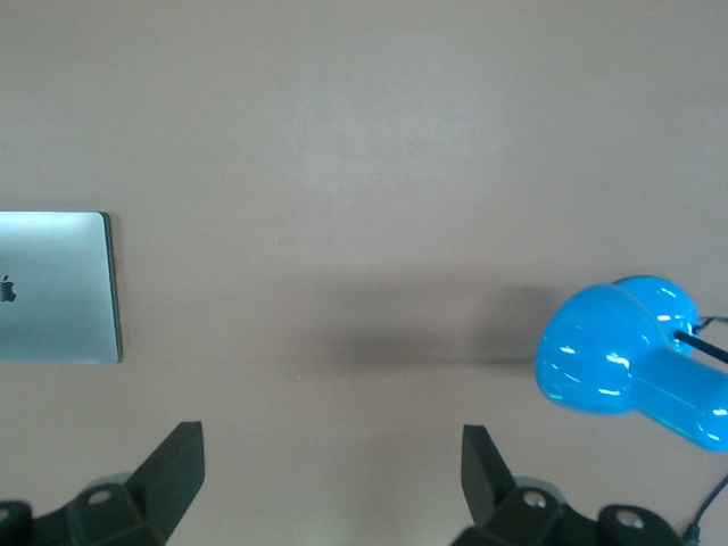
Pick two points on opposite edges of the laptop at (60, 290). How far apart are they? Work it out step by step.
True size ≈ 21.0 cm
Edge pixels: (60, 212), (60, 361)
Apparent size = 361 − 212 = 149 px
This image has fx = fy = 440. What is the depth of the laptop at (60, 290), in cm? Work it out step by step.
Depth = focal length × true size / apparent size = 440 × 21.0 / 149 = 62.0 cm
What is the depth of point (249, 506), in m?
0.646
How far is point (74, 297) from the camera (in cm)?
59.8
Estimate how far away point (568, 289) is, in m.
0.561
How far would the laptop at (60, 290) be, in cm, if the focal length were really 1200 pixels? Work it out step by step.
Depth = focal length × true size / apparent size = 1200 × 21.0 / 149 = 169.1 cm
